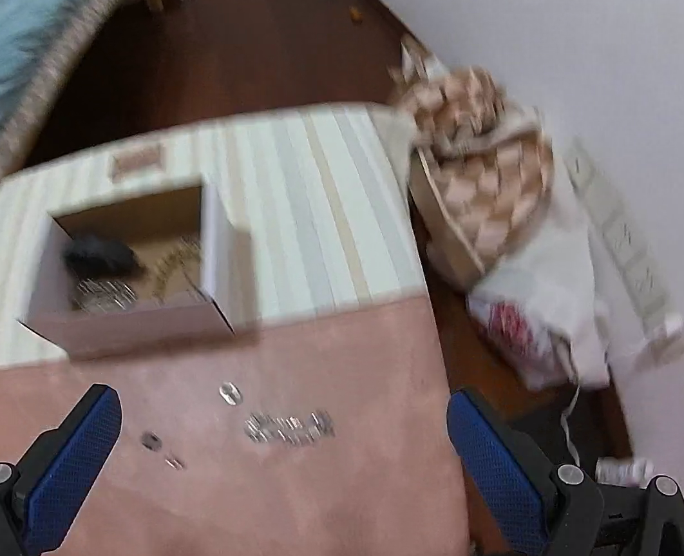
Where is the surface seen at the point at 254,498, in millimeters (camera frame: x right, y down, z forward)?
(-61, 167, 261)

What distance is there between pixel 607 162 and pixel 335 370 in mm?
636

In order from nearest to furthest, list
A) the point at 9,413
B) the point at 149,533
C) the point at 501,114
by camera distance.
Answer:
1. the point at 149,533
2. the point at 9,413
3. the point at 501,114

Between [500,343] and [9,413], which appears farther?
[500,343]

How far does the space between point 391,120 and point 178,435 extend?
1.482 ft

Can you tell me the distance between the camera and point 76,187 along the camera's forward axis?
420mm

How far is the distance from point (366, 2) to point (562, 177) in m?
1.486

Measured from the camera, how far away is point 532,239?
0.715 meters

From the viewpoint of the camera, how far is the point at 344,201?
399mm

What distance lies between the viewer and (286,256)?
0.367 metres

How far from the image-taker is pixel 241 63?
4.367 ft

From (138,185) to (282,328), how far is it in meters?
0.256

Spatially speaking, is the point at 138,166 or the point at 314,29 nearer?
the point at 138,166

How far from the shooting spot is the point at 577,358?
0.569m

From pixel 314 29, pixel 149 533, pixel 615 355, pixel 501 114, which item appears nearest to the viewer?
pixel 149 533

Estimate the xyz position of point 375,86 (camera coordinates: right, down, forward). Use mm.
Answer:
(129, -643, 1237)

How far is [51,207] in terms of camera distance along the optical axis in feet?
1.332

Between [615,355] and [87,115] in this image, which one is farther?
[87,115]

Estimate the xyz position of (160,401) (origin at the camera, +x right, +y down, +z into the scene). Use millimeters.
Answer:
(-149, 105, 296)

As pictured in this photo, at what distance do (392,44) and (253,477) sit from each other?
1.589m

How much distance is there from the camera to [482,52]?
88.9cm

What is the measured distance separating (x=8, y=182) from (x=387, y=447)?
24.76 inches

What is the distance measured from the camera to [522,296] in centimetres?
63.2
